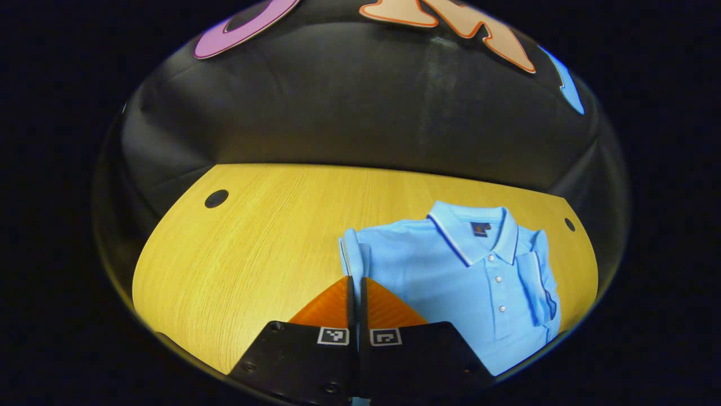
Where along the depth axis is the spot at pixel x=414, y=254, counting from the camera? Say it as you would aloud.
Nineteen centimetres.
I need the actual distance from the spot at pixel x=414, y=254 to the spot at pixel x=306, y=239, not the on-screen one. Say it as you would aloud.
Thirteen centimetres.
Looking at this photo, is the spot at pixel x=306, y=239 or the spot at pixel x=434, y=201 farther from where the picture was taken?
The spot at pixel x=434, y=201.
